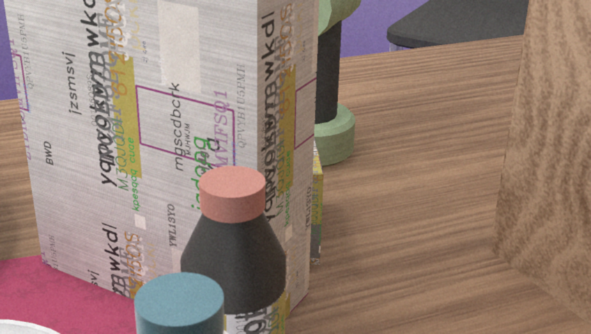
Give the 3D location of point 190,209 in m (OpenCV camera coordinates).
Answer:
(-0.059, 0.024, 0.454)

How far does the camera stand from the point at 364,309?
51.3cm

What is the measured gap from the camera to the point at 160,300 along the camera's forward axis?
10.76 inches

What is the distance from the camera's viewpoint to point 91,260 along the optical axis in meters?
0.518

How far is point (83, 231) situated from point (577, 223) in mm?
306

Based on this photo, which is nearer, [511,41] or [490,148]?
[490,148]

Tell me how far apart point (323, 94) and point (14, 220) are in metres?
0.259

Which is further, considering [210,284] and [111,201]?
[111,201]

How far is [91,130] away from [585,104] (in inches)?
11.27

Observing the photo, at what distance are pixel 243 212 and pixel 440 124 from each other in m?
0.439

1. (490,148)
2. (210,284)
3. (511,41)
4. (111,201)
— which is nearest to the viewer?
(210,284)

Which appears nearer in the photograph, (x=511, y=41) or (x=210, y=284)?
(x=210, y=284)

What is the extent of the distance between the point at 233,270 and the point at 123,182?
0.445ft

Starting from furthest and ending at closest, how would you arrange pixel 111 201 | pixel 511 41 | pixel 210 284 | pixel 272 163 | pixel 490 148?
pixel 511 41 → pixel 490 148 → pixel 111 201 → pixel 272 163 → pixel 210 284

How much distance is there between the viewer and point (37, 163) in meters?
0.505

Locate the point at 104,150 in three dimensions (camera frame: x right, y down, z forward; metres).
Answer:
(-0.111, -0.009, 0.470)

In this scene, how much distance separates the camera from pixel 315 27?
0.436m

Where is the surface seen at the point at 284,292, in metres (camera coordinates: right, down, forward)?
(-0.005, 0.061, 0.391)

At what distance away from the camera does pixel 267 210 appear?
440 mm

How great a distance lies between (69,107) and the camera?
1.543ft

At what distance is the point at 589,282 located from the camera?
1.631ft

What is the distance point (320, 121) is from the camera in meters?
0.676

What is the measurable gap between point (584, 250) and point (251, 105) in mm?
233
